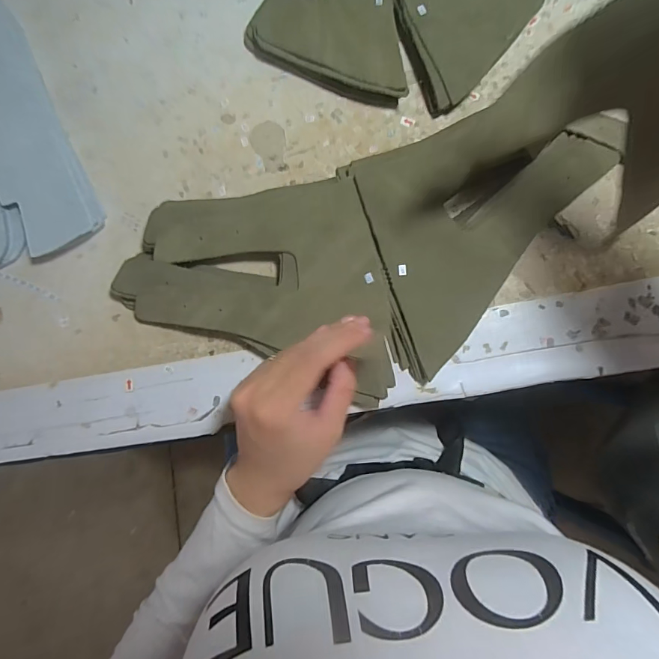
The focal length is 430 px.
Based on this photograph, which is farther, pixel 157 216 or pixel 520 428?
pixel 520 428

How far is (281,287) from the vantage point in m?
0.315

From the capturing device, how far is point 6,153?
0.334m

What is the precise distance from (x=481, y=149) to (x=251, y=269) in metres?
0.185

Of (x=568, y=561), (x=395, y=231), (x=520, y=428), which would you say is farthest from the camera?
(x=520, y=428)

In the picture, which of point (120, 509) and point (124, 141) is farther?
point (120, 509)

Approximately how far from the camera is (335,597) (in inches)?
7.78

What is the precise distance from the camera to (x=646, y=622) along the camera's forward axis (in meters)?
0.177

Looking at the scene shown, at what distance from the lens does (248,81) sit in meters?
0.345

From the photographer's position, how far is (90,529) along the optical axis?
1.240 meters

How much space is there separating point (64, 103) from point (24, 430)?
27.2cm

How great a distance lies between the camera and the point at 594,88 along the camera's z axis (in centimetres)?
21.4

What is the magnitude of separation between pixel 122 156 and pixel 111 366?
0.175 meters

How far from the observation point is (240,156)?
34.0 centimetres

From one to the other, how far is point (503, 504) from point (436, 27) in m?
0.371

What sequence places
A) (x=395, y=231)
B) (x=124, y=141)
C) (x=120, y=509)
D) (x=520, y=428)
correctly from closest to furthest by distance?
(x=395, y=231)
(x=124, y=141)
(x=520, y=428)
(x=120, y=509)

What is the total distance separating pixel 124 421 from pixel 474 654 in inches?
10.64

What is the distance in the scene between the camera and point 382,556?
8.60 inches

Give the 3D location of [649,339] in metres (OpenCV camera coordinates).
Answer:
(0.232, 0.006, 0.317)

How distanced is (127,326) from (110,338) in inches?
0.64

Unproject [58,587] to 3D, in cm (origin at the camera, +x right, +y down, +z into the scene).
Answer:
(-78.6, 74.3, 126.7)

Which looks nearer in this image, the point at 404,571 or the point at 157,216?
the point at 404,571

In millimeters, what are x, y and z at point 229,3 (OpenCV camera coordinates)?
(-87, -283, 351)
